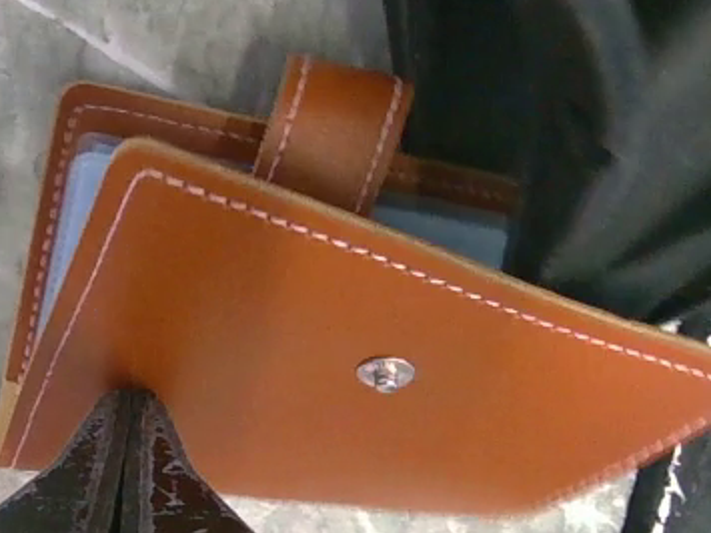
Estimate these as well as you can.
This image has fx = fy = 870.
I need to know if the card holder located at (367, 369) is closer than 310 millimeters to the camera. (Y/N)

Y.

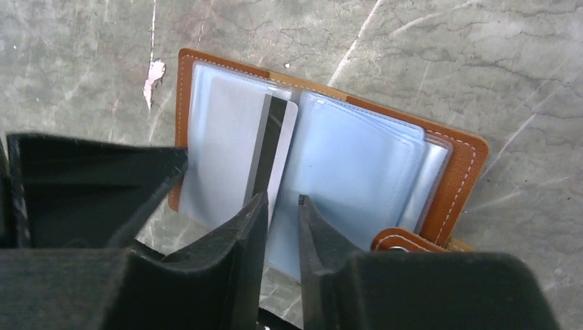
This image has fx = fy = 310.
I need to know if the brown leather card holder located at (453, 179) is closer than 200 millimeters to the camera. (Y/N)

Y.

